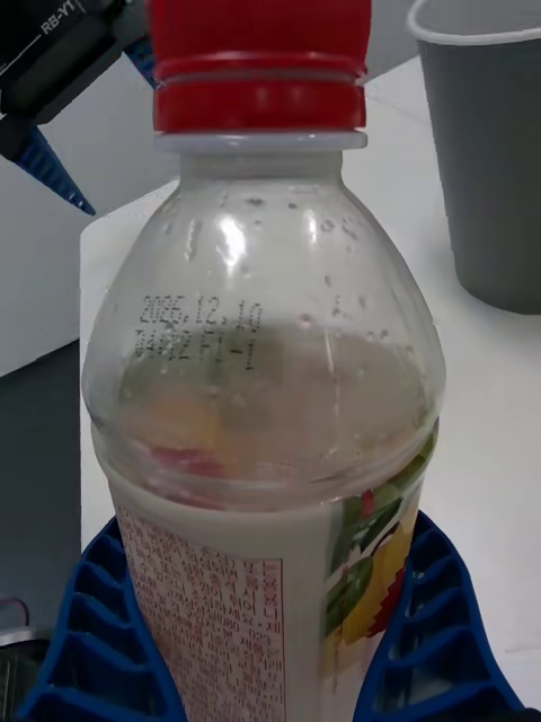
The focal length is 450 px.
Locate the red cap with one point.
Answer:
(260, 68)

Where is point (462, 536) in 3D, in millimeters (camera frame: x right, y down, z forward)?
(131, 114, 292)

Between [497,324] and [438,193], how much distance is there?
22.6 cm

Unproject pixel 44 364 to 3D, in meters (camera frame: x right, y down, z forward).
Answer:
(-0.944, 0.002, 1.880)

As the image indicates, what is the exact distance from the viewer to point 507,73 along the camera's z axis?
0.244 meters

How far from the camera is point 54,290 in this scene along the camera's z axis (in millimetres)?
1602

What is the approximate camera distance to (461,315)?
1.345 feet

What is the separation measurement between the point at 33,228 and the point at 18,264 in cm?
15.5

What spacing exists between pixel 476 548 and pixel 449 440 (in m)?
0.082

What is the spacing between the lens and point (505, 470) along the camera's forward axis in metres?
0.310

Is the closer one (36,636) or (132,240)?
(36,636)

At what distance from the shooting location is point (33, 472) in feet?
4.934

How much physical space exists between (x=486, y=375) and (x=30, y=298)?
163.6 centimetres

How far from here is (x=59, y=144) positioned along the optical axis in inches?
49.71

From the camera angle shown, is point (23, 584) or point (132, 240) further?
point (23, 584)

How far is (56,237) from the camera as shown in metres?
1.466

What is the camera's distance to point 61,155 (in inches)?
50.47

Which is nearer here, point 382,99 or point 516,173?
point 516,173
